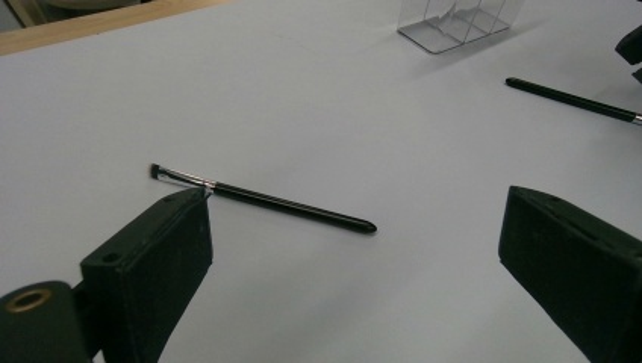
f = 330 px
The surface at <44, 65> lies at a distance from the surface at <594, 155> of about 45.9 cm.
The surface at <326, 126> lies at a distance from the surface at <479, 209> of about 12.2 cm.
The surface at <465, 185> lies at a distance from the surface at <504, 40> of about 22.4 cm.
The distance from the camera to the surface at <504, 40> is 35.0 cm.
